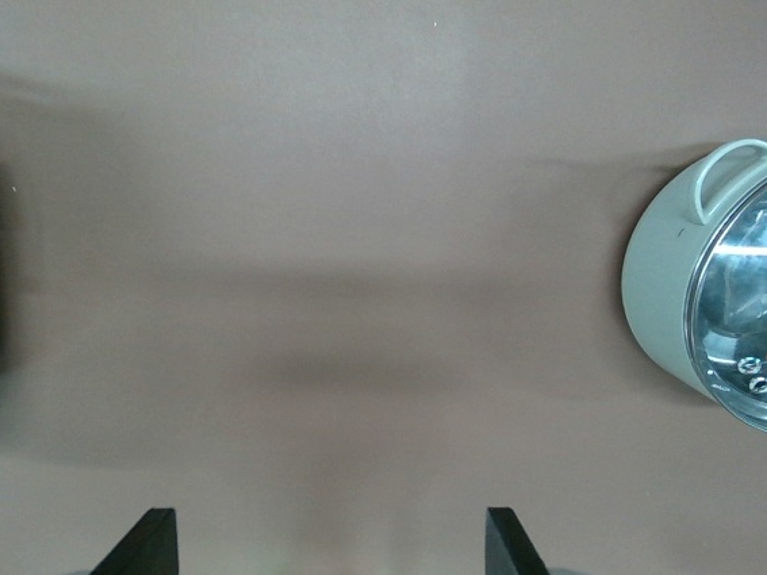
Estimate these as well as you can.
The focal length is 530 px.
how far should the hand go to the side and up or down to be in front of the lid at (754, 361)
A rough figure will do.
35 centimetres to the right and 0 centimetres up
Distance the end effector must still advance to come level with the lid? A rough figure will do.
29 centimetres
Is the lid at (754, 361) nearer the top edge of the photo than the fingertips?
yes
